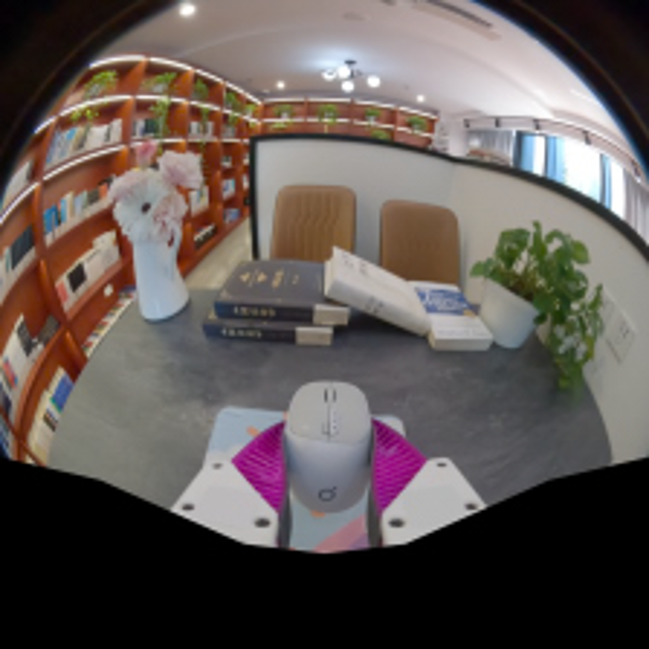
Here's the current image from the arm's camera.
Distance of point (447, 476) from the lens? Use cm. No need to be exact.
8
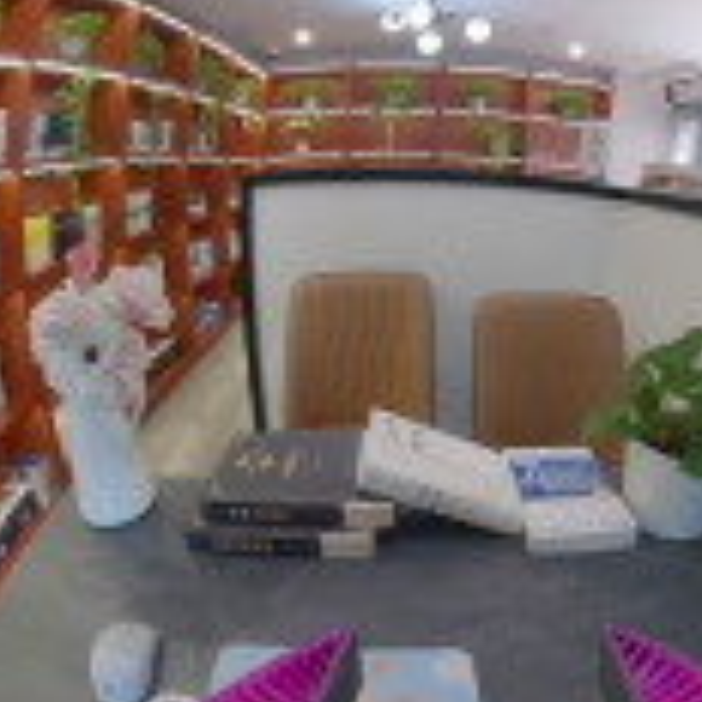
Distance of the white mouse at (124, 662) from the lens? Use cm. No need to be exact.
40
